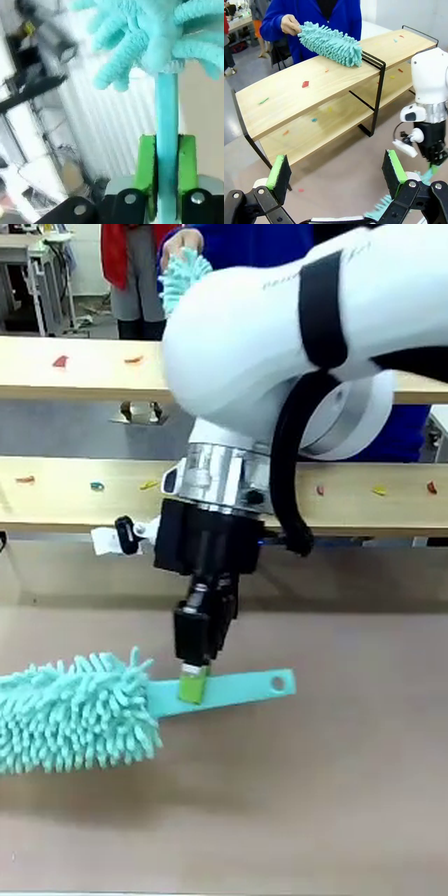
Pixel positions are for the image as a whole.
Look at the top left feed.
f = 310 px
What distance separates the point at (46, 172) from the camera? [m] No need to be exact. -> 0.85 meters
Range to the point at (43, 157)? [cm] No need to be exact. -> 82 centimeters
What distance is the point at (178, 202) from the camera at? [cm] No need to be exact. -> 12 centimeters
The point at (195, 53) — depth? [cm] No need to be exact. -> 11 centimeters
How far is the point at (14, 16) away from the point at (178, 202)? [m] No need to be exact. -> 0.74 meters
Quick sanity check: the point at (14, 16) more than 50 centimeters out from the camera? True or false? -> true
